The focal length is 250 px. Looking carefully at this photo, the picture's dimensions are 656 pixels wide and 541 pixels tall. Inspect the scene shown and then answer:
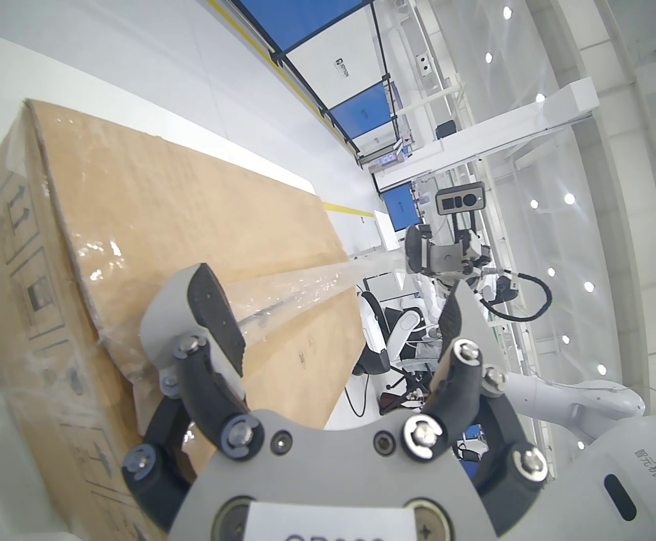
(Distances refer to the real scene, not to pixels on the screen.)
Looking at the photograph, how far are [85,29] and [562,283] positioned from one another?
7.37 metres

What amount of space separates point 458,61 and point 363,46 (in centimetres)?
388.7

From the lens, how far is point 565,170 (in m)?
4.37

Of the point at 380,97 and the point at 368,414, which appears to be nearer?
the point at 368,414

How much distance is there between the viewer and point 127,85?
0.94 m

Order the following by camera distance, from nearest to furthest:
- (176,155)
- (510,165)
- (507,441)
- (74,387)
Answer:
(507,441) → (74,387) → (176,155) → (510,165)

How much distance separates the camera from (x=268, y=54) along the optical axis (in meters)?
2.28

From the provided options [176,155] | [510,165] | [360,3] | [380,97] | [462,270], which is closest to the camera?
[176,155]

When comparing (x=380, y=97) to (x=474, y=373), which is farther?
(x=380, y=97)

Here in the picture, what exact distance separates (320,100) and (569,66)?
4.35 metres

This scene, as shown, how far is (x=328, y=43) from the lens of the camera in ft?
7.97

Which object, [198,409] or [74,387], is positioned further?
[74,387]

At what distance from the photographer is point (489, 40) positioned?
4.48 meters

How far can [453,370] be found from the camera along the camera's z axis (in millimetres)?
76

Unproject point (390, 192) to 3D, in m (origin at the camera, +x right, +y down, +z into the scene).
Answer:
(1.404, -1.857, 5.768)

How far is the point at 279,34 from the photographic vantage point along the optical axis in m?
2.15

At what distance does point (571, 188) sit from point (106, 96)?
646.4cm

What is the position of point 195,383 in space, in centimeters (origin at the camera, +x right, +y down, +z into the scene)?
(-4.0, 3.3, 7.0)

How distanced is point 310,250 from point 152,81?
141.1 cm

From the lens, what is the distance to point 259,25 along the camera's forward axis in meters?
2.01

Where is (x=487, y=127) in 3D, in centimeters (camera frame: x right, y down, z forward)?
(280.2, -259.4, 425.6)

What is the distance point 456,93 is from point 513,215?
3.04 m

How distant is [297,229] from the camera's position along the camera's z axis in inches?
10.68
